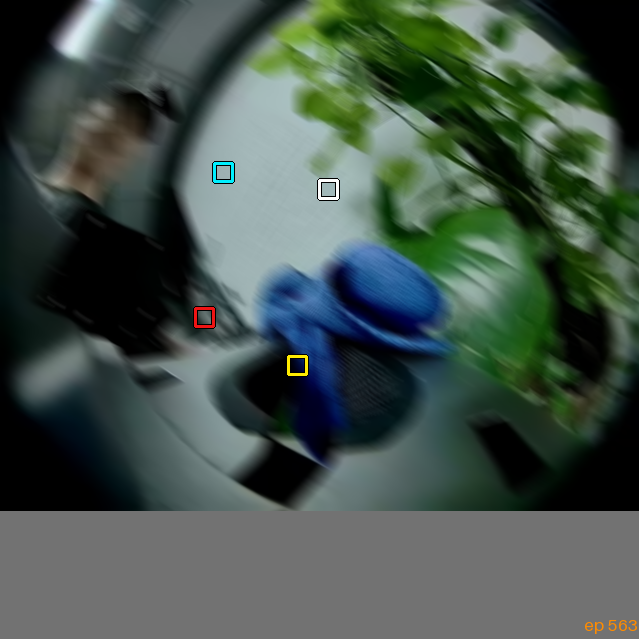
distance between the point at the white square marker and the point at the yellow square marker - 722mm
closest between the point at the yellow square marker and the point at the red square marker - The point at the yellow square marker
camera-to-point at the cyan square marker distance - 1022mm
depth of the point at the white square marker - 691mm
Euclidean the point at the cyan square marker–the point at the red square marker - 2574mm
